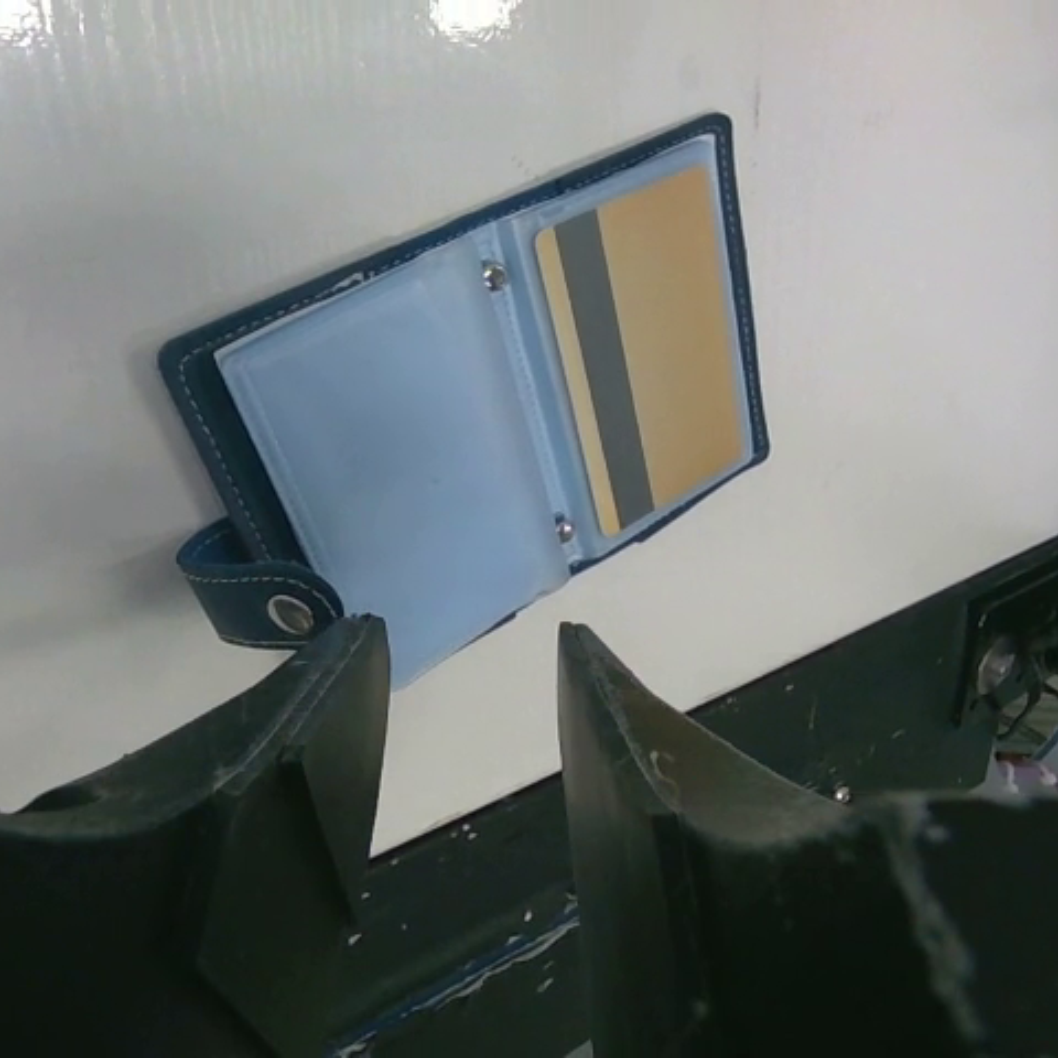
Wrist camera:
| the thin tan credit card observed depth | 217 mm. |
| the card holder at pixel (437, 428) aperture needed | 97 mm. |
